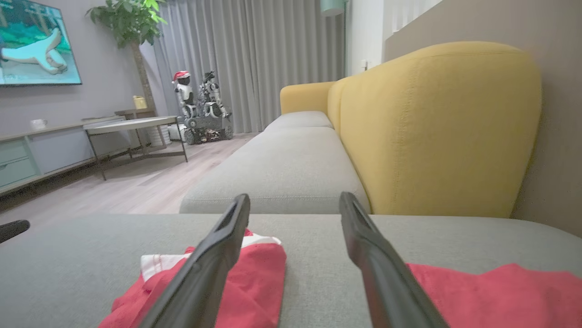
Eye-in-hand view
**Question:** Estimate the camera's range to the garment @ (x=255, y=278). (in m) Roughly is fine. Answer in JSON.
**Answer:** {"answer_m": 0.2}

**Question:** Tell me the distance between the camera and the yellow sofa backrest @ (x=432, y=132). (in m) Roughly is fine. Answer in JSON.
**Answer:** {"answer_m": 0.5}

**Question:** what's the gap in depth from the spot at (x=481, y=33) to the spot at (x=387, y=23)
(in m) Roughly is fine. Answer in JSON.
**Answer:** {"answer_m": 0.9}

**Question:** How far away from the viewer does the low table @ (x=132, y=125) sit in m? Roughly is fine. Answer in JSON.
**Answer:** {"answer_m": 1.9}

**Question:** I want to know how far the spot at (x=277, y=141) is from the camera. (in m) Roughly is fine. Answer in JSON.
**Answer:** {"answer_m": 1.1}

